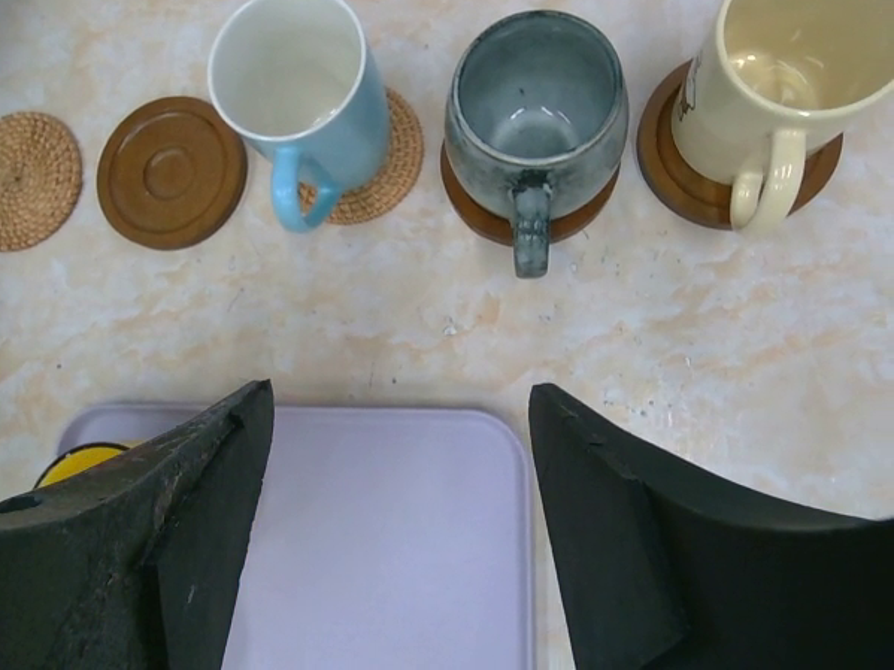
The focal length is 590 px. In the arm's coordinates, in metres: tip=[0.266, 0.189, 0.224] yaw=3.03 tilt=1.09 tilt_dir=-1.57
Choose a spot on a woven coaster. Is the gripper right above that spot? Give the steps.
Woven coaster: pixel (17, 185)
Spot straight below the gripper: (474, 421)
Error right in the image: about -0.335 m
Error up in the image: about 0.170 m
Image right, in the arm's axes = (cos(yaw), sin(yaw)) = (cos(3.03), sin(3.03)) = (-0.994, 0.111)
Image up, in the arm's axes = (-sin(yaw), cos(yaw)) = (-0.111, -0.994)
Move = error right * image right + error up * image up = -0.335 * (-0.994, 0.111) + 0.170 * (-0.111, -0.994) = (0.314, -0.206) m
Target = tip + move = (0.266, 0.189) + (0.314, -0.206) = (0.580, -0.017) m
Length of the move = sqrt(0.314^2 + (-0.206)^2) = 0.376 m
Lined up (within 0.02 m)? 0.376 >= 0.02, so no
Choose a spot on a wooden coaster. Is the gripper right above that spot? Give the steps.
Wooden coaster: pixel (172, 166)
Spot straight below the gripper: (474, 421)
Error right in the image: about -0.207 m
Error up in the image: about 0.174 m
Image right, in the arm's axes = (cos(yaw), sin(yaw)) = (cos(3.03), sin(3.03)) = (-0.994, 0.111)
Image up, in the arm's axes = (-sin(yaw), cos(yaw)) = (-0.111, -0.994)
Move = error right * image right + error up * image up = -0.207 * (-0.994, 0.111) + 0.174 * (-0.111, -0.994) = (0.186, -0.196) m
Target = tip + move = (0.266, 0.189) + (0.186, -0.196) = (0.452, -0.007) m
Length of the move = sqrt(0.186^2 + (-0.196)^2) = 0.270 m
Lined up (within 0.02 m)? 0.270 >= 0.02, so no
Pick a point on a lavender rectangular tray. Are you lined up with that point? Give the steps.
Lavender rectangular tray: pixel (388, 561)
Spot straight below the gripper: (474, 421)
Error right in the image: about -0.052 m
Error up in the image: about -0.081 m
Image right, in the arm's axes = (cos(yaw), sin(yaw)) = (cos(3.03), sin(3.03)) = (-0.994, 0.111)
Image up, in the arm's axes = (-sin(yaw), cos(yaw)) = (-0.111, -0.994)
Move = error right * image right + error up * image up = -0.052 * (-0.994, 0.111) + (-0.081) * (-0.111, -0.994) = (0.061, 0.075) m
Target = tip + move = (0.266, 0.189) + (0.061, 0.075) = (0.327, 0.264) m
Length of the move = sqrt(0.061^2 + 0.075^2) = 0.097 m
Lined up (within 0.02 m)? 0.097 >= 0.02, so no
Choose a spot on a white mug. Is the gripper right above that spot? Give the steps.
White mug: pixel (796, 57)
Spot straight below the gripper: (474, 421)
Error right in the image: about 0.172 m
Error up in the image: about 0.182 m
Image right, in the arm's axes = (cos(yaw), sin(yaw)) = (cos(3.03), sin(3.03)) = (-0.994, 0.111)
Image up, in the arm's axes = (-sin(yaw), cos(yaw)) = (-0.111, -0.994)
Move = error right * image right + error up * image up = 0.172 * (-0.994, 0.111) + 0.182 * (-0.111, -0.994) = (-0.191, -0.162) m
Target = tip + move = (0.266, 0.189) + (-0.191, -0.162) = (0.075, 0.027) m
Length of the move = sqrt((-0.191)^2 + (-0.162)^2) = 0.250 m
Lined up (within 0.02 m)? 0.250 >= 0.02, so no
